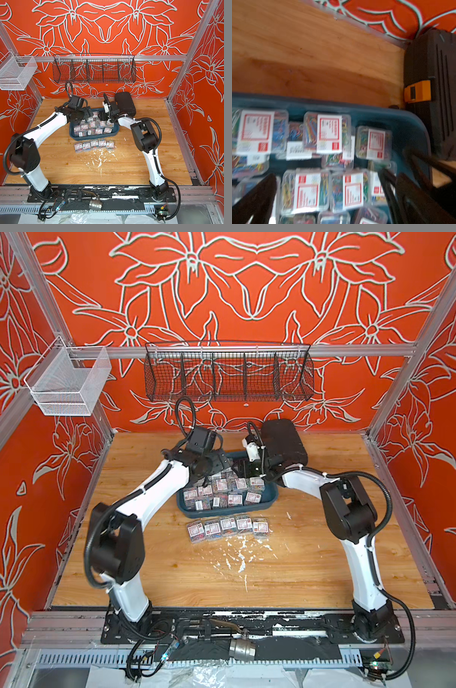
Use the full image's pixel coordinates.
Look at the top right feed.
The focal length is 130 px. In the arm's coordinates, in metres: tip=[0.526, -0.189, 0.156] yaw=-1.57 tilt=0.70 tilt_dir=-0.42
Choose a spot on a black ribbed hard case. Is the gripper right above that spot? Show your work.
Black ribbed hard case: at (445, 97)
Going straight down, the gripper lands at: (314, 154)
Gap right in the image ≈ 0.240 m
Gap up in the image ≈ 0.091 m
Image right, in the arm's axes = (cos(yaw), sin(yaw)) = (cos(-1.57), sin(-1.57)) = (0.001, -1.000)
Image up, in the arm's axes = (-sin(yaw), cos(yaw)) = (1.000, 0.001)
Move = gap right · image right + gap up · image up = 0.240 · (0.001, -1.000) + 0.091 · (1.000, 0.001) = (0.091, -0.240) m
New position = tip + move = (0.526, -0.189) + (0.091, -0.240) = (0.617, -0.429) m
Length of the move = √(0.091² + (-0.240)²) = 0.257 m
Lined up (within 0.02 m)? 0.257 ≥ 0.02, so no
